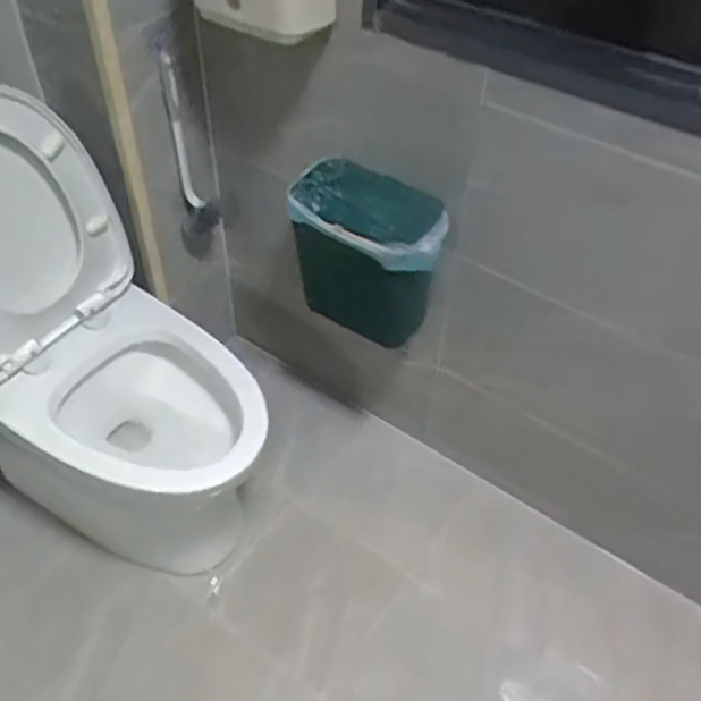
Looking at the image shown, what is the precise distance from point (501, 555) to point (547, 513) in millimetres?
140

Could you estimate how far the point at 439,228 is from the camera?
4.162ft

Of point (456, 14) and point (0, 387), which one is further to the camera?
point (0, 387)

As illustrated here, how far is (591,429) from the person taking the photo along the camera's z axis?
1.48 meters

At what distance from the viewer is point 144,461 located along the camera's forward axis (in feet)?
5.02

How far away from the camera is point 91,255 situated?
54.68 inches

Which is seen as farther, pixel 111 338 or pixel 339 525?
pixel 339 525

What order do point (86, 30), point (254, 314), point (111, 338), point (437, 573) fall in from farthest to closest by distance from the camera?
1. point (254, 314)
2. point (437, 573)
3. point (111, 338)
4. point (86, 30)

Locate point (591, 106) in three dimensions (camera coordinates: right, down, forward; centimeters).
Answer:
(34.1, -34.5, 105.2)

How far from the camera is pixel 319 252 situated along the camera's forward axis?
1326mm

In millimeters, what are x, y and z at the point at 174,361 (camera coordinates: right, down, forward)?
(-360, 22, 1518)

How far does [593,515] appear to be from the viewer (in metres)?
1.60

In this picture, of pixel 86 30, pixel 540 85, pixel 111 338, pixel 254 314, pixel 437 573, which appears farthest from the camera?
pixel 254 314

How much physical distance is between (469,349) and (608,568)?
58.0 cm

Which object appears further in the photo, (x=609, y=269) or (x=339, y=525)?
(x=339, y=525)

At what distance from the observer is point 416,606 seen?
1.61m

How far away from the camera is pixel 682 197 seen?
1.07 metres

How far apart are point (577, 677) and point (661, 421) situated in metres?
0.55

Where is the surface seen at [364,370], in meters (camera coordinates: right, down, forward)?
(0.035, 0.049, 1.837)

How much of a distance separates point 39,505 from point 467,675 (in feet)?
3.27

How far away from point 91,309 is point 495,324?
2.586 feet

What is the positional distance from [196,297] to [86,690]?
83.8cm

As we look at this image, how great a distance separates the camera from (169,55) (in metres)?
1.33
